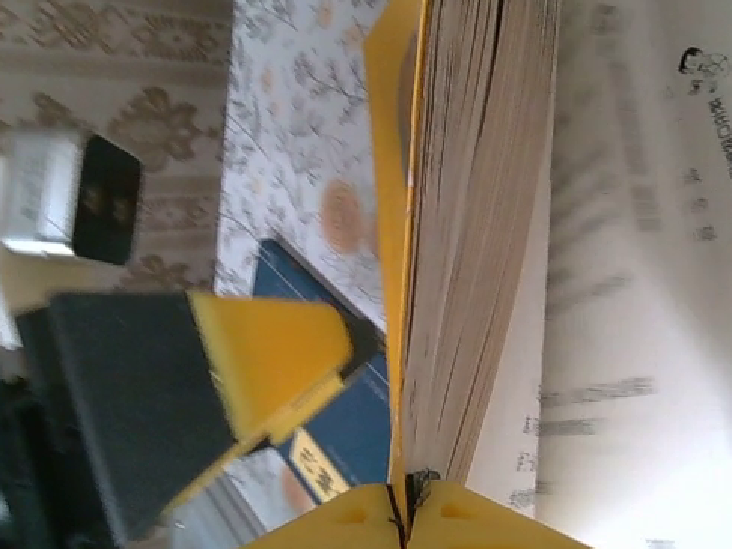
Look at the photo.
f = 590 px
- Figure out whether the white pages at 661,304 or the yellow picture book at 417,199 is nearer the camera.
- The yellow picture book is the nearer one.
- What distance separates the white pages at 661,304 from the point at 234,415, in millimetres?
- My estimate is 131 millimetres.
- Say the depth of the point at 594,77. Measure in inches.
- 7 inches, roughly.
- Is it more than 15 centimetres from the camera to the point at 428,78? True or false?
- false
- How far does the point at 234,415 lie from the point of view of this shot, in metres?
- Roughly 0.13 metres from the viewpoint.
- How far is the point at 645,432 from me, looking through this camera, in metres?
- It's roughly 0.19 metres from the lens.
